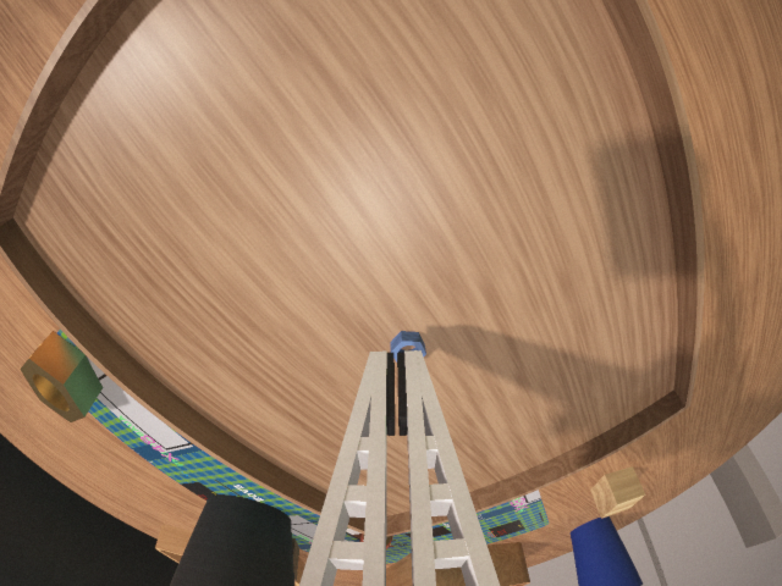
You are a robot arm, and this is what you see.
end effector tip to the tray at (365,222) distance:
3.6 cm
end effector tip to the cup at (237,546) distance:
17.0 cm
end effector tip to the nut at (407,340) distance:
1.7 cm
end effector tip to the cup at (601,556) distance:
34.3 cm
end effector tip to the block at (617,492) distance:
22.1 cm
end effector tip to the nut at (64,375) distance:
14.5 cm
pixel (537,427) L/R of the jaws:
right
